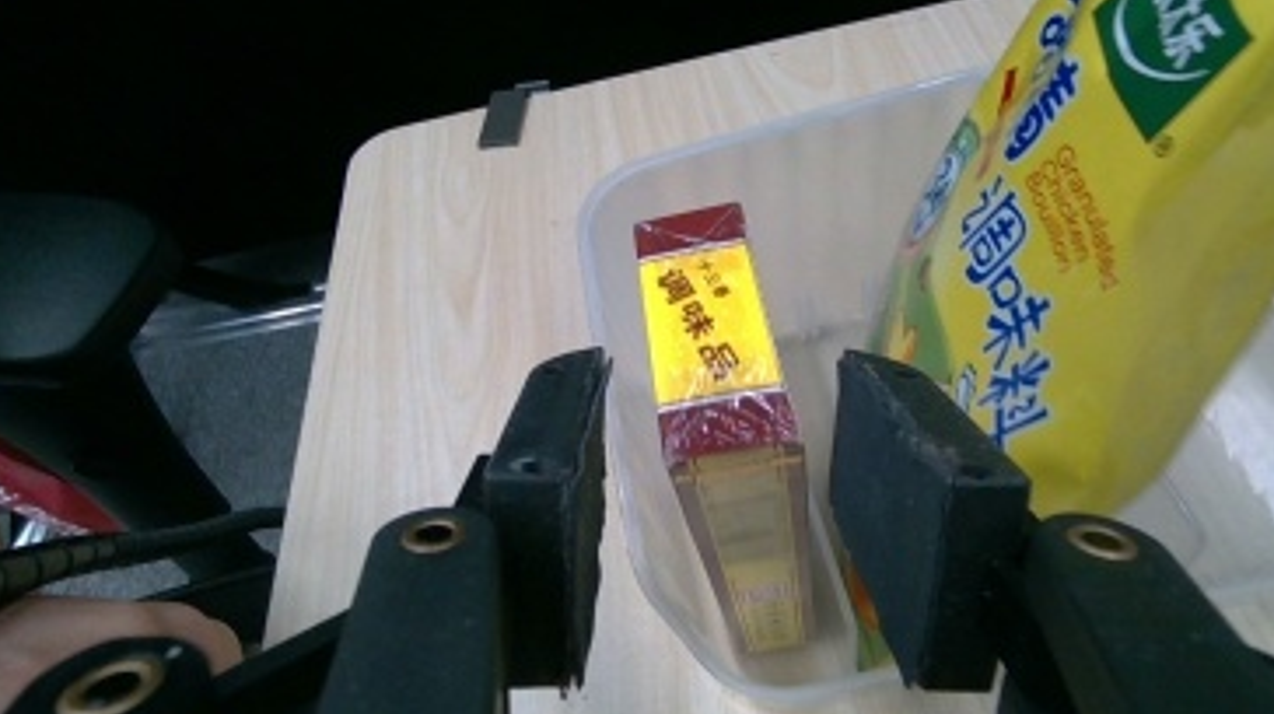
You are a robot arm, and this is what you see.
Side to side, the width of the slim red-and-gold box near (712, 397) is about 2.2 centimeters.
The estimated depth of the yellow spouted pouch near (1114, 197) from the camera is 12.2 centimeters.
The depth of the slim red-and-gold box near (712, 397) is 13.2 centimeters.
